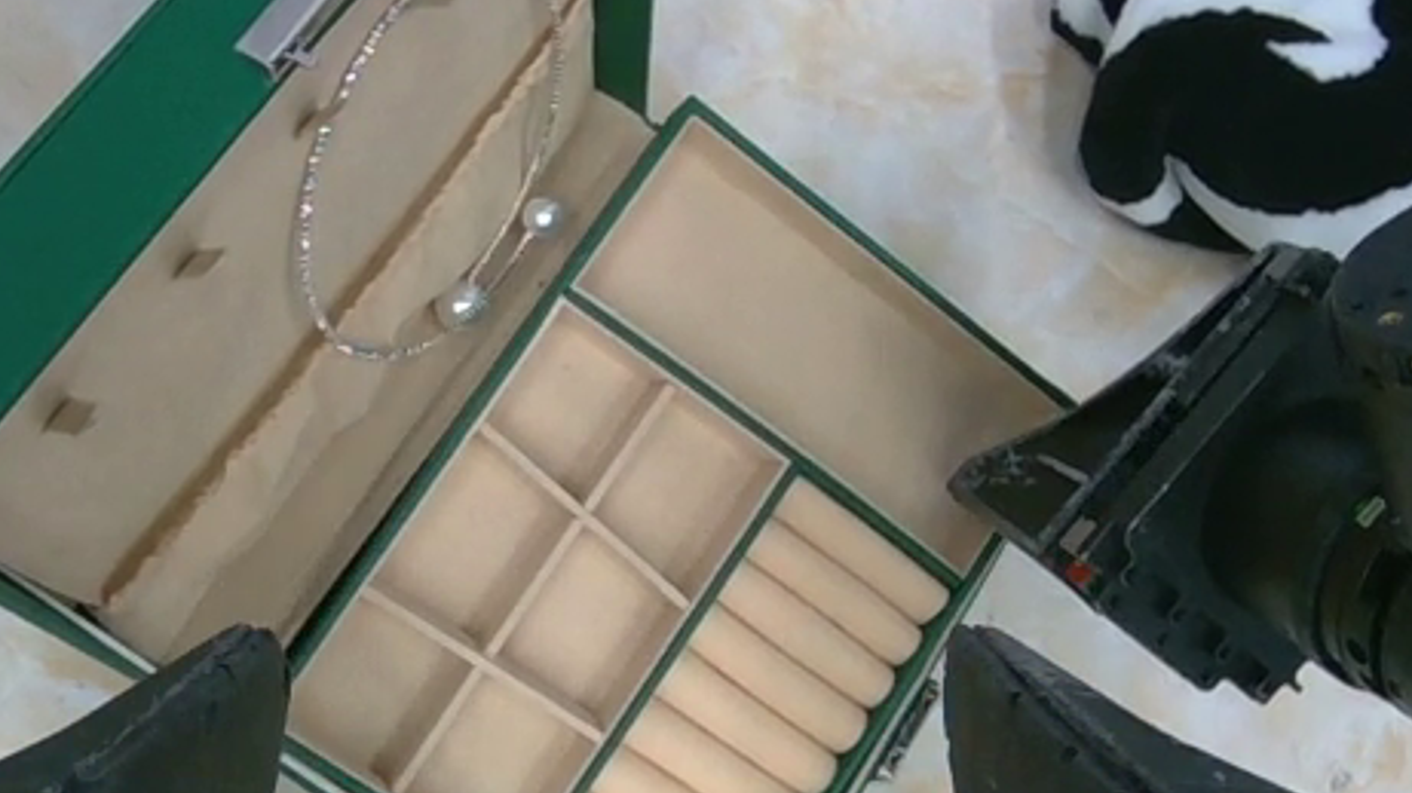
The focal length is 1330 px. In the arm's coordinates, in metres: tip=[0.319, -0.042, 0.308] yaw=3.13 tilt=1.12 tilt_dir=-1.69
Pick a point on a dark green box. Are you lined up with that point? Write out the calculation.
Dark green box: at (209, 93)
Spot straight below the gripper: (438, 743)
Gap right in the picture ≈ -0.056 m
Gap up in the picture ≈ 0.101 m
Picture right, in the arm's axes = (cos(yaw), sin(yaw)) = (cos(3.13), sin(3.13)) = (-1.000, 0.012)
Picture up, in the arm's axes = (-sin(yaw), cos(yaw)) = (-0.012, -1.000)
Move = gap right × picture right + gap up × picture up = -0.056 × (-1.000, 0.012) + 0.101 × (-0.012, -1.000) = (0.055, -0.102) m
Target = tip + move = (0.319, -0.042) + (0.055, -0.102) = (0.374, -0.144) m
Distance to move = √(0.055² + (-0.102)²) = 0.116 m
Lined up (within 0.02 m)? 0.116 ≥ 0.02, so no
